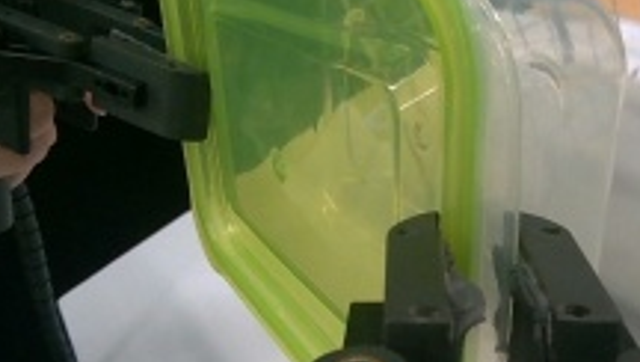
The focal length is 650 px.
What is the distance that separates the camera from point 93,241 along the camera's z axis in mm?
1231

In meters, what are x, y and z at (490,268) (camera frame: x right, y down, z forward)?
(0.024, 0.012, 0.089)

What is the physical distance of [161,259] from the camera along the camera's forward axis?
540 mm

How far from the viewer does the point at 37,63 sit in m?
0.217

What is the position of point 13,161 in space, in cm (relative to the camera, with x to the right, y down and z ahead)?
(-11.8, -0.7, 27.4)

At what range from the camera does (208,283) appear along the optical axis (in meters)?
0.487

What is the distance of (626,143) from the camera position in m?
0.384

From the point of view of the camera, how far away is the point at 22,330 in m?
1.275

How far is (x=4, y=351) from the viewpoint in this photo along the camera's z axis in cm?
127.8

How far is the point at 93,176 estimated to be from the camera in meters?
1.182

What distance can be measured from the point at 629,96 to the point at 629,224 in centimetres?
12.3

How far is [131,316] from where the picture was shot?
498mm

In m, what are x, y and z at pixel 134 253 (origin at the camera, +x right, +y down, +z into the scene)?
(-0.151, 0.062, 0.563)

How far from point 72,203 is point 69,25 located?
989mm
